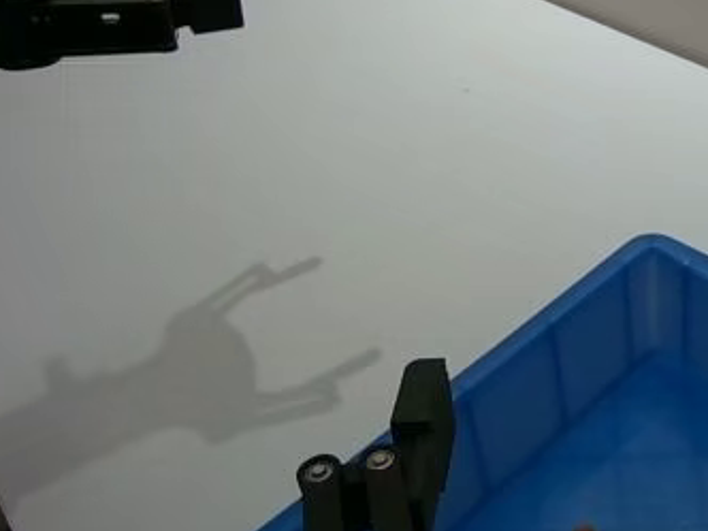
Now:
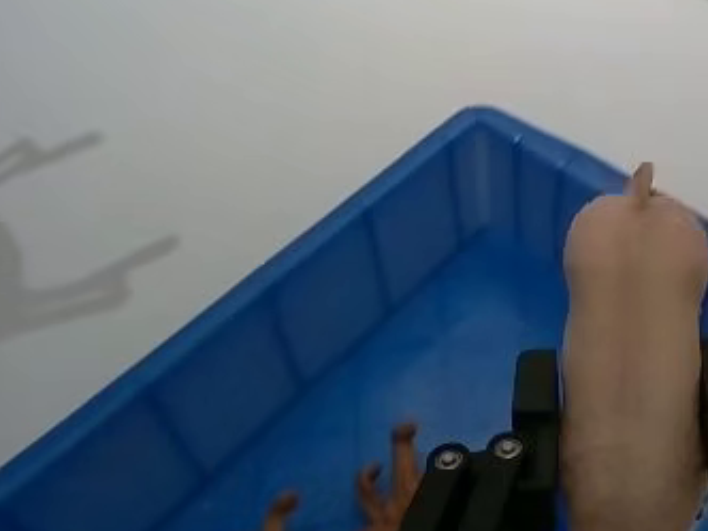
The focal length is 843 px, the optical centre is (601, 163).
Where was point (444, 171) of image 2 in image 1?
[619, 294]
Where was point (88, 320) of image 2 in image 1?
[305, 423]
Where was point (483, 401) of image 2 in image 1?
[654, 513]
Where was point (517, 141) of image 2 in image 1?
[686, 266]
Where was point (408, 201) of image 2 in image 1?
[587, 320]
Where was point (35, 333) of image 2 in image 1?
[262, 432]
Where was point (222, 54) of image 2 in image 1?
[420, 191]
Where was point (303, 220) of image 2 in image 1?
[488, 339]
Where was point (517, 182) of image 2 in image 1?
[685, 305]
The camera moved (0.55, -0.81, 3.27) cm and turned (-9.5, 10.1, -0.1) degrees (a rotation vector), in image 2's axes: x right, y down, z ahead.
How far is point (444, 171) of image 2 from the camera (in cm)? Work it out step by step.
Same point in image 1: (619, 294)
Lens distortion: small
With the camera's turn undone = (619, 294) rotated by (9.5, -10.1, 0.1) degrees = (470, 153)
Disparity in x = 470 - 444 = 26 px
Pixels from centre = 470 - 601 = -131 px
Depth = (focal length × move right - pixels from centre × move ahead) / disparity = (843 × 0.55 - (-131) × 3.27) / 26 = (463.65 - (-428.37)) / 26 = 892.02 / 26 = 34.3 cm
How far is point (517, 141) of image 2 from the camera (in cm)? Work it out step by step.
Same point in image 1: (686, 266)
Lens distortion: small
With the camera's turn undone = (686, 266) rotated by (9.5, -10.1, 0.1) degrees = (537, 125)
Disparity in x = 537 - 517 = 20 px
Pixels from centre = 537 - 601 = -64 px
Depth = (focal length × move right - pixels from centre × move ahead) / disparity = (843 × 0.55 - (-64) × 3.27) / 20 = (463.65 - (-209.28)) / 20 = 672.93 / 20 = 33.6 cm
